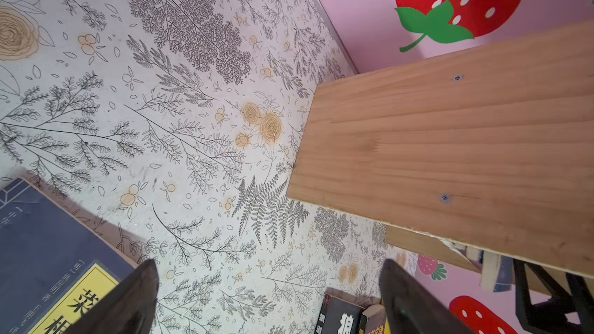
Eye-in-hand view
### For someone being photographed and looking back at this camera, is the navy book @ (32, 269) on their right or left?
right

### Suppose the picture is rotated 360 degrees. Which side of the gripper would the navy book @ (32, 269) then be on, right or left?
left

